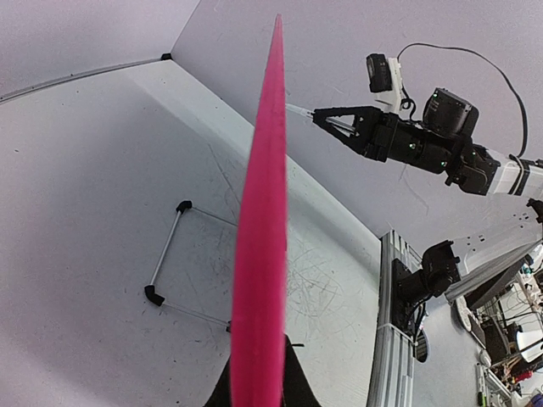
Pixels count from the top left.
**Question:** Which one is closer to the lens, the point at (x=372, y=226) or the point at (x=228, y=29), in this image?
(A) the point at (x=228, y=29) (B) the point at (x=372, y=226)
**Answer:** A

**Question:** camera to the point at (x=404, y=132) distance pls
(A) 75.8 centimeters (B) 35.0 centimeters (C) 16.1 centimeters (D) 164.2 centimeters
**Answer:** B

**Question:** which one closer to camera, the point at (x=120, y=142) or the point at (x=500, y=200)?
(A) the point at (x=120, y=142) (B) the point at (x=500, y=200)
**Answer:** A

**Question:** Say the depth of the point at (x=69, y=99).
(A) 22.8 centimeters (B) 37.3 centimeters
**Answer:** B

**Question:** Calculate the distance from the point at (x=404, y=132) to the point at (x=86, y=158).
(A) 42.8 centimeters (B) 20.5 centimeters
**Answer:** A

